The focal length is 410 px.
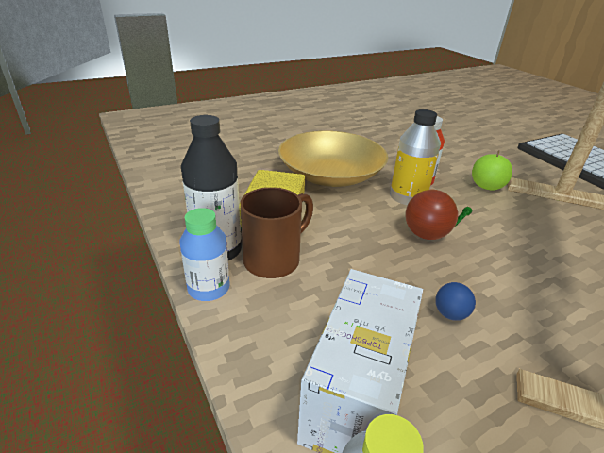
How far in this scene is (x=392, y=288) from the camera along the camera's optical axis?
1.156ft

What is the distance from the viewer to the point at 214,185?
439 mm

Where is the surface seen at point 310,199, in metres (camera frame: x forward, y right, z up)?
(0.508, 0.010, 0.033)

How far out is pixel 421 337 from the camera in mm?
419

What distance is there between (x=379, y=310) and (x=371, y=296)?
0.054 feet

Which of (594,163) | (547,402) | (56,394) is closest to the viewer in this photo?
(547,402)

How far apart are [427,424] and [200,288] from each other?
0.826 ft

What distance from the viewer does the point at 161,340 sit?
1480 mm

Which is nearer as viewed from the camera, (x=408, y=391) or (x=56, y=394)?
(x=408, y=391)

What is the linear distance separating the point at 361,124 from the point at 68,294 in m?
1.389

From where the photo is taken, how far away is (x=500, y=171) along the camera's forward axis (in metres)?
0.639

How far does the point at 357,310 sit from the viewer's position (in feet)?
1.080

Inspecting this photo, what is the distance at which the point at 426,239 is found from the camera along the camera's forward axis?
547 millimetres

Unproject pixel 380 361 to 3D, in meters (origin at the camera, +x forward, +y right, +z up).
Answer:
(0.290, 0.056, -0.095)

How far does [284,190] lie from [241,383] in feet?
0.723

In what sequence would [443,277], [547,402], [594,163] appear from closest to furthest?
[547,402] → [443,277] → [594,163]

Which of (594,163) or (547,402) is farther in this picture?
(594,163)

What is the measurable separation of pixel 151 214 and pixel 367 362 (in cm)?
40.4

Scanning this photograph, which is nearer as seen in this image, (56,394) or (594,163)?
(594,163)

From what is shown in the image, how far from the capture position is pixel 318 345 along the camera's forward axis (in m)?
0.300

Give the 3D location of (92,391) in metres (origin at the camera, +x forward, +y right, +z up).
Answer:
(1.307, -0.666, -0.522)

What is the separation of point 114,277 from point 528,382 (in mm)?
1689

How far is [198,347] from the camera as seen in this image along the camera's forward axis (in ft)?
1.304
